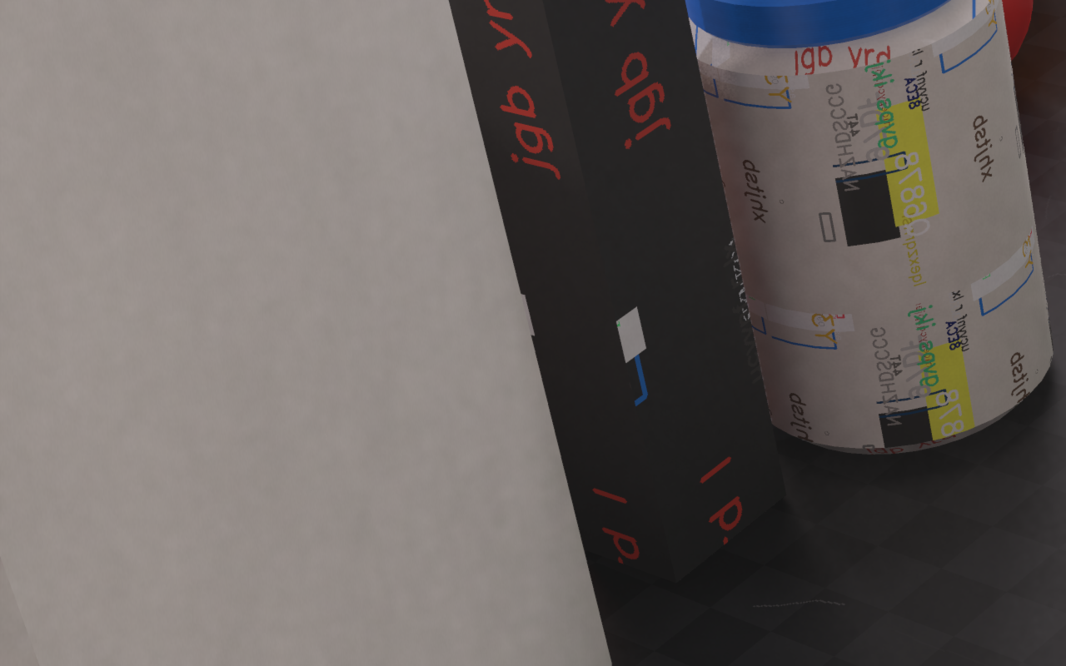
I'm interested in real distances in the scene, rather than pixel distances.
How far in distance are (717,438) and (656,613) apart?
49 millimetres

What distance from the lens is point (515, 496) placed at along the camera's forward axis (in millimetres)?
700

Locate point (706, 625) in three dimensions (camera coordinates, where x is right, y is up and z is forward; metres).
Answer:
(0.045, -0.076, 0.790)

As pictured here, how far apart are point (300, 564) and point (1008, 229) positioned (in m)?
0.34

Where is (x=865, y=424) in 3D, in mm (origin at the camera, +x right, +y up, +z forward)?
(91, -25, 831)

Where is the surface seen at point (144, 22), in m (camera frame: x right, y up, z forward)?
(-0.062, 0.049, 0.484)

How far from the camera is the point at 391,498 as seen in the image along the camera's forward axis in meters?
0.59

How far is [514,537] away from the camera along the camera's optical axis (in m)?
0.69

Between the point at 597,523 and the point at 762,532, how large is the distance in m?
0.04

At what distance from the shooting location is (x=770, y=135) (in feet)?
2.60

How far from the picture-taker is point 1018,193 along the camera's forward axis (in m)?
0.82

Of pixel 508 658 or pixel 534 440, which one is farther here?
pixel 534 440

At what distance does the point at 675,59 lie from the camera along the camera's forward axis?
2.506 ft

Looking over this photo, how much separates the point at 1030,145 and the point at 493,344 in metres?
0.34

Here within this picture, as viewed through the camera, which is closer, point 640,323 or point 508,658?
point 508,658

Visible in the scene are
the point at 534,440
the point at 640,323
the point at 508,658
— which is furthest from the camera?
the point at 640,323

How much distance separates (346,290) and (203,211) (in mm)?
82

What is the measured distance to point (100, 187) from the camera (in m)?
0.46

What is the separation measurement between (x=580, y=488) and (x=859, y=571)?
79 millimetres

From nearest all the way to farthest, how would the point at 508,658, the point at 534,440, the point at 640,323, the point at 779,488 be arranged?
the point at 508,658 → the point at 534,440 → the point at 640,323 → the point at 779,488

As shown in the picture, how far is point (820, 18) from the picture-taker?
0.77 meters

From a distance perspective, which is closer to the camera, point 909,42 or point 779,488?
point 909,42

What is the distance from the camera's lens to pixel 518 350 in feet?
2.37
